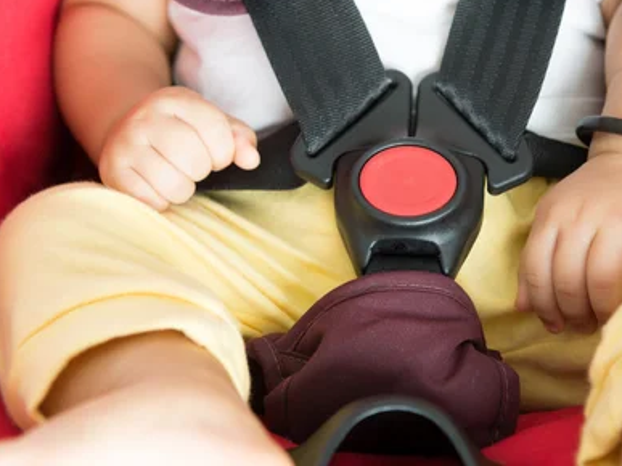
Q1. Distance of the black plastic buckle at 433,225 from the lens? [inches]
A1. 21.0

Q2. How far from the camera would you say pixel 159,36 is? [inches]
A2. 25.1

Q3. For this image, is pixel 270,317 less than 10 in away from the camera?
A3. no

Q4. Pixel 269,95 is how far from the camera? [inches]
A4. 23.7

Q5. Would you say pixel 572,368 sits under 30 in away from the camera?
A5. yes

